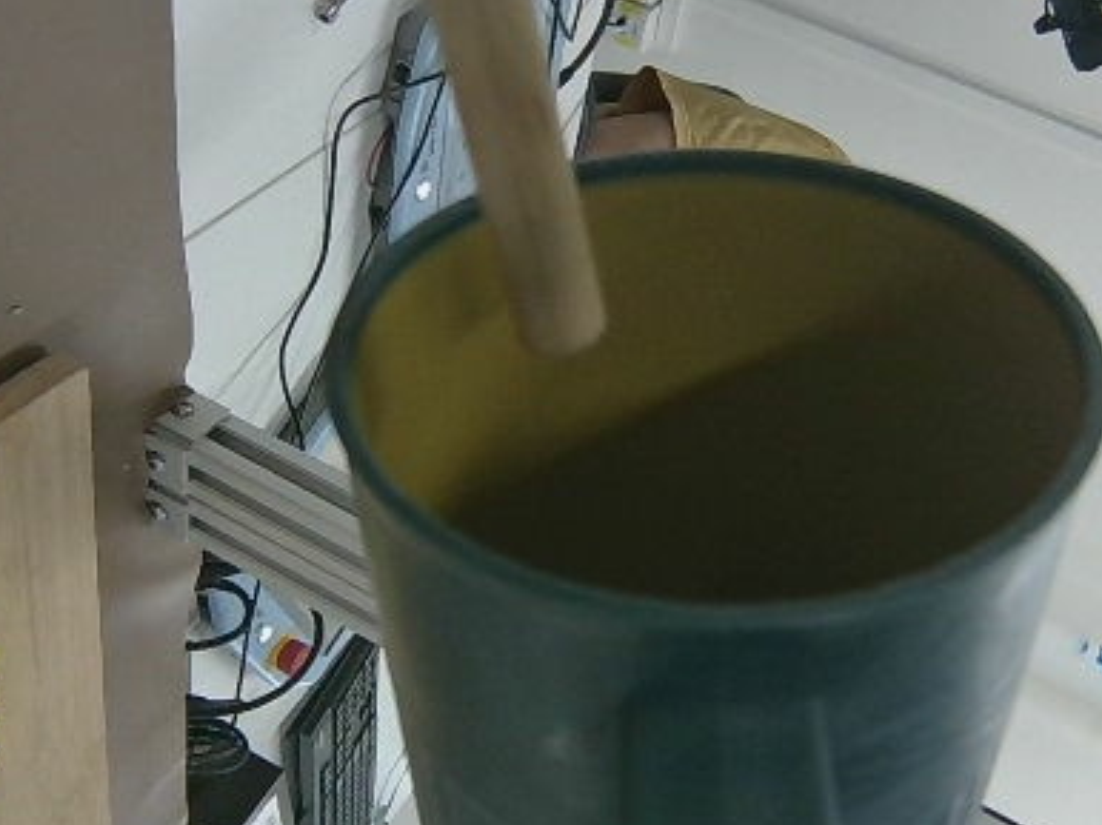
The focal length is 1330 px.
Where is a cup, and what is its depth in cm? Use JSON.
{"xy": [709, 569], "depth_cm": 19.0}
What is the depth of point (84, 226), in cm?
48.7
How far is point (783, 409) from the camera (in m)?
0.175
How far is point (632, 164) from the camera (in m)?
0.163
